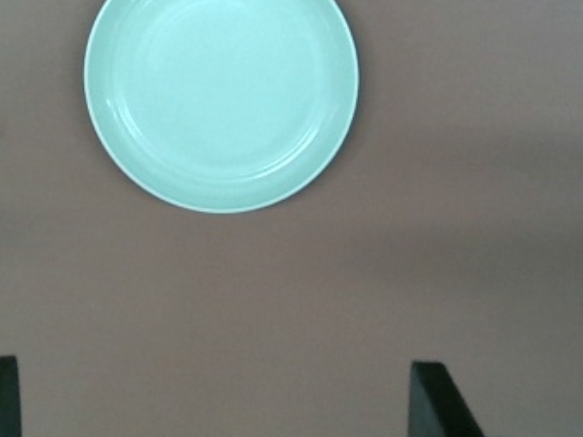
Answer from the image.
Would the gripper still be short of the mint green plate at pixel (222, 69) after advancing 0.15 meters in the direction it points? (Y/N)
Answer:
Y
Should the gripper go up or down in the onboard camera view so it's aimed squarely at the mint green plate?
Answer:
Up
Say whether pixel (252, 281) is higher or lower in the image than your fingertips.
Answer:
Higher
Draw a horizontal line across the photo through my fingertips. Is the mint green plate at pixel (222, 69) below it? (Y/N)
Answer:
N
